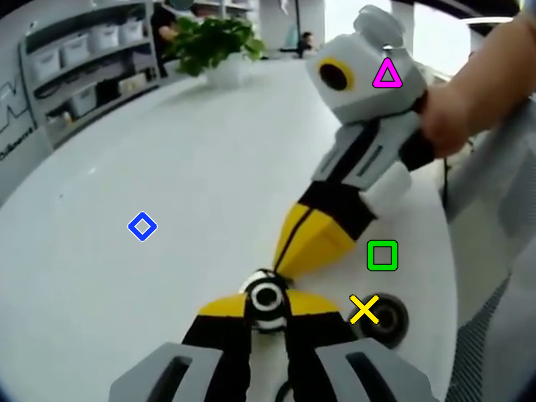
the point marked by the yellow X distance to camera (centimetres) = 11
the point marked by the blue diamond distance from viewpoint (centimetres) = 20
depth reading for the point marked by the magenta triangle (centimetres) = 9
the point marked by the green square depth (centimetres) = 16
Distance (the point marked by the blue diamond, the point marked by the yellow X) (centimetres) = 22
